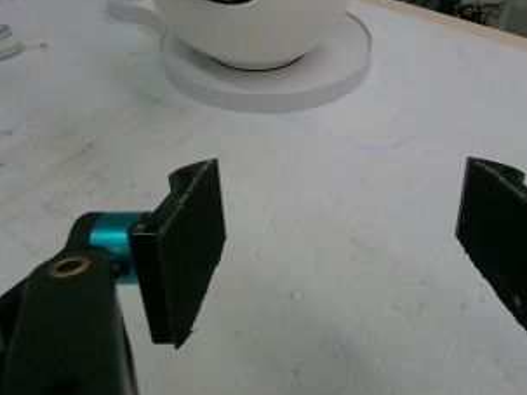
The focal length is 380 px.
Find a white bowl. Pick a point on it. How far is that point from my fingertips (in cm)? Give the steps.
Where the fingertips would meet: at (340, 226), depth ≈ 11.2 cm
White bowl: at (256, 35), depth ≈ 22.3 cm
Forward = object depth - fingertip depth = 22.3 - 11.2 = 11.1 cm
Right of the fingertips ≈ -4.1 cm
Down from the fingertips ≈ -10.7 cm
Total distance = √(forward² + right² + down²) = √(11.1² + (-4.1)² + (-10.7)²) = 16.0 cm
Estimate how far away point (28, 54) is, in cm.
29.7
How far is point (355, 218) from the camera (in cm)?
20.0
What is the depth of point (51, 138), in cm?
23.3
